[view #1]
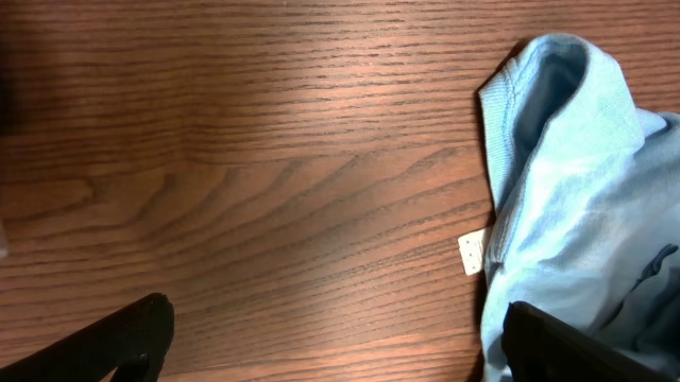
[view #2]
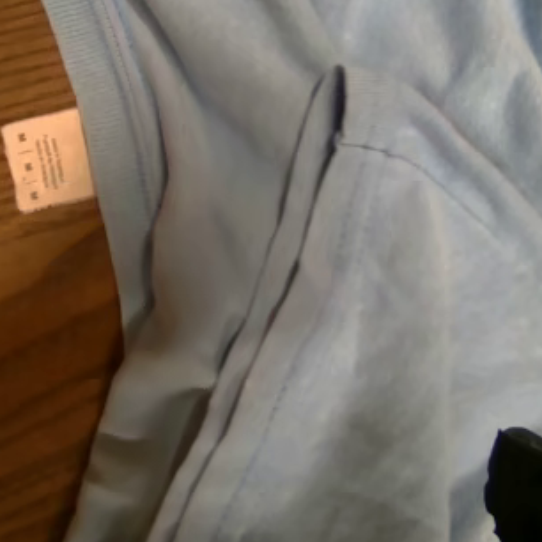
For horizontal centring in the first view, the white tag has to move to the left.
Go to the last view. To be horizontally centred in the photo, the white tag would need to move right.
